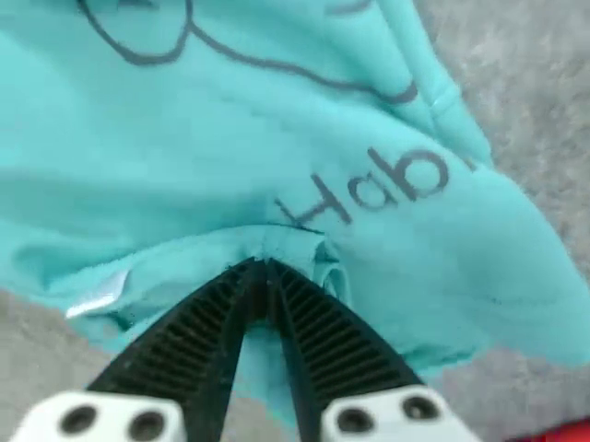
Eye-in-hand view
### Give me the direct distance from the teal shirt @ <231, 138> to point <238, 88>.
around 14mm

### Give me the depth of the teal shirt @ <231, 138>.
around 122mm

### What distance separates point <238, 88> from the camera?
around 116mm

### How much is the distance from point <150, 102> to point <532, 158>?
around 113mm

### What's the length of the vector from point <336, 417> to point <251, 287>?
around 52mm

